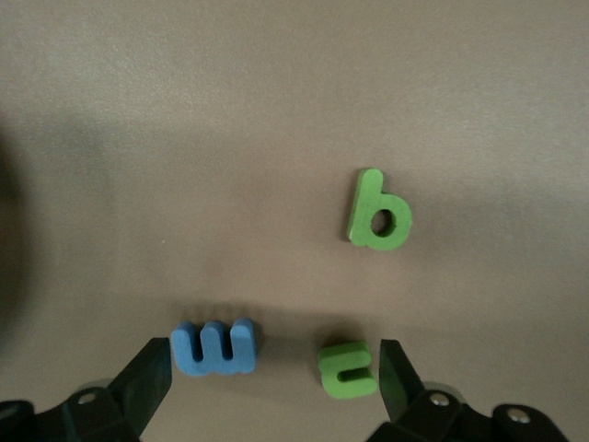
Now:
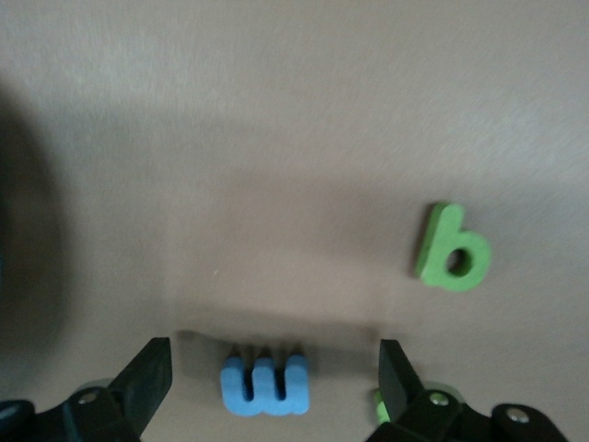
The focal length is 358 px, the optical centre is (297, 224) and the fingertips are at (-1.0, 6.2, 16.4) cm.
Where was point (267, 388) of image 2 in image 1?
[215, 348]
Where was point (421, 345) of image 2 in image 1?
[358, 305]
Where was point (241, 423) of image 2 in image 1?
[193, 383]
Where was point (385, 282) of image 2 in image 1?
[319, 245]
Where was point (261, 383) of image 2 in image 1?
[209, 344]
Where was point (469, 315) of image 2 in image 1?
[397, 273]
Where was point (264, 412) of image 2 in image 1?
[214, 372]
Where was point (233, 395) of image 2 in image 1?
[183, 356]
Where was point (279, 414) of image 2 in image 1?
[227, 374]
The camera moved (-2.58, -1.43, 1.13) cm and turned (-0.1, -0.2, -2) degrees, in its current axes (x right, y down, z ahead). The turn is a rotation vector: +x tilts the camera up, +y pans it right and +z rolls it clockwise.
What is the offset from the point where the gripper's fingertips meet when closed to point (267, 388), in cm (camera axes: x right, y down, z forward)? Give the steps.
Same point in image 1: (215, 348)
Lens distortion: small
Corrected for the turn = (215, 348) rotated by (0.1, 0.2, 2) degrees = (212, 344)
Disparity in x = 212 - 267 = -55 px
Pixels from centre = 212 - 297 = -85 px
Depth = (focal length * move right - pixels from centre * move ahead) / disparity = (358 * (-2.58) - (-85) * 1.13) / (-55) = (-923.64 - (-96.05)) / (-55) = -827.59 / (-55) = 15.0 cm
Right of the camera = (x - centre x) * depth / focal length = (267 - 297) * 15.0 / 358 = -1.3 cm
Down from the camera = (y - centre y) * depth / focal length = (388 - 224) * 15.0 / 358 = 6.9 cm
From the fingertips = (right, down, depth) - fingertips = (-1.3, 6.9, 15.0) - (-1.0, 6.2, 16.4) = (-0.3, 0.7, -1.4) cm
Between the fingers? yes
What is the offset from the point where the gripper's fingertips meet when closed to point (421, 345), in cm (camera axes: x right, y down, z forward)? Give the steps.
Same point in image 1: (358, 305)
Lens distortion: small
Corrected for the turn = (358, 305) rotated by (0.1, 0.2, 2) degrees = (356, 306)
Disparity in x = 356 - 421 = -65 px
Pixels from centre = 356 - 297 = 59 px
Depth = (focal length * move right - pixels from centre * move ahead) / disparity = (358 * (-2.58) - 59 * 1.13) / (-65) = (-923.64 - 66.67) / (-65) = -990.31 / (-65) = 15.2 cm
Right of the camera = (x - centre x) * depth / focal length = (421 - 297) * 15.2 / 358 = 5.3 cm
Down from the camera = (y - centre y) * depth / focal length = (345 - 224) * 15.2 / 358 = 5.1 cm
From the fingertips = (right, down, depth) - fingertips = (5.3, 5.1, 15.2) - (-1.0, 6.2, 16.4) = (6.3, -1.1, -1.2) cm
Between the fingers? no
